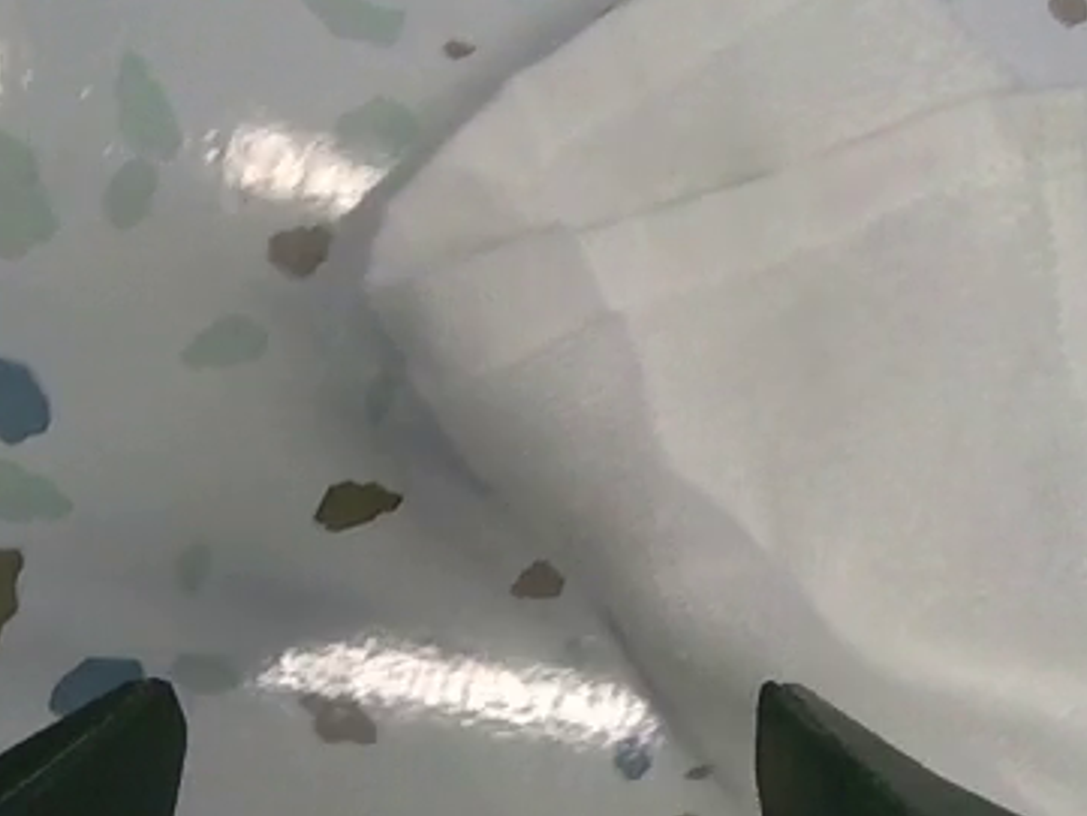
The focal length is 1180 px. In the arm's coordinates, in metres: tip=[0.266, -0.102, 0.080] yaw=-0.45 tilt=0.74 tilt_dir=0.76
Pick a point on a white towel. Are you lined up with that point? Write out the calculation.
White towel: pixel (781, 305)
Where the gripper would land if lowered straight down: (363, 594)
Offset right in the picture ≈ 0.076 m
Offset up in the picture ≈ 0.051 m
Picture right, in the arm's axes = (cos(yaw), sin(yaw)) = (cos(-0.45), sin(-0.45)) = (0.900, -0.435)
Picture up, in the arm's axes = (-sin(yaw), cos(yaw)) = (0.435, 0.900)
Move = offset right × picture right + offset up × picture up = 0.076 × (0.900, -0.435) + 0.051 × (0.435, 0.900) = (0.091, 0.013) m
New position = tip + move = (0.266, -0.102) + (0.091, 0.013) = (0.357, -0.089) m
Length of the move = √(0.091² + 0.013²) = 0.092 m
Lined up (within 0.02 m)? 0.092 ≥ 0.02, so no
